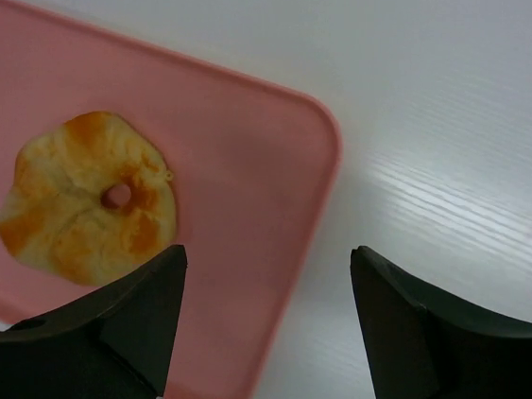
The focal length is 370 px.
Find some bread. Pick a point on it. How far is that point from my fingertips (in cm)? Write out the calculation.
Where the fingertips would meet: pixel (268, 254), depth ≈ 14.9 cm
Bread: pixel (83, 200), depth ≈ 23.0 cm
Ahead = object depth − fingertip depth = 23.0 − 14.9 = 8.1 cm
Right of the fingertips ≈ -11.7 cm
Down from the fingertips ≈ -2.1 cm
Distance = √(ahead² + right² + down²) = √(8.1² + (-11.7)² + (-2.1)²) = 14.4 cm
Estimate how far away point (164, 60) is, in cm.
24.3
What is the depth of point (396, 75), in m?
0.219
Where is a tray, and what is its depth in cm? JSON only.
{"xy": [241, 158], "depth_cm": 23.7}
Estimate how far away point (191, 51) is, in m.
0.240
